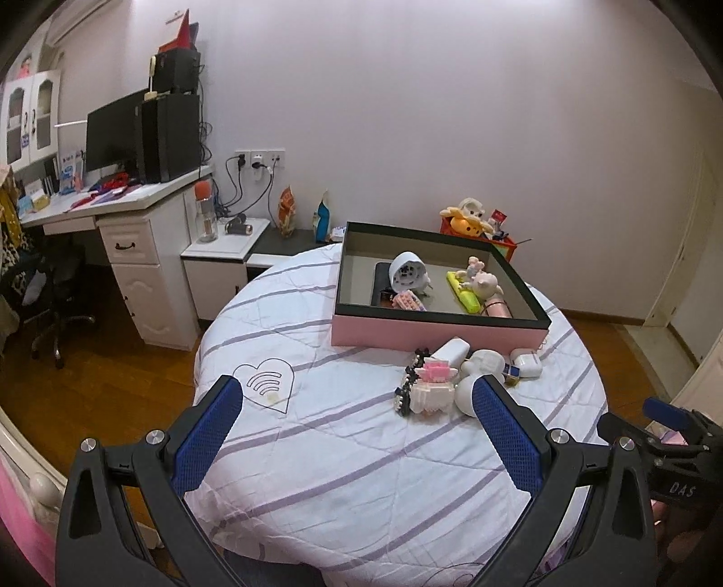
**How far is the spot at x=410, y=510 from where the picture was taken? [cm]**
about 17.0cm

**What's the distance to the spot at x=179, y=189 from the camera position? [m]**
about 0.913m

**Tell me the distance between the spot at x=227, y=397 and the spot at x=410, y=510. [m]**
about 0.177m

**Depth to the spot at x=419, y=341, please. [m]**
about 0.310m

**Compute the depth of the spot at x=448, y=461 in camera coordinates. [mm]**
about 208mm

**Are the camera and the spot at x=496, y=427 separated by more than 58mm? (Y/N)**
Y

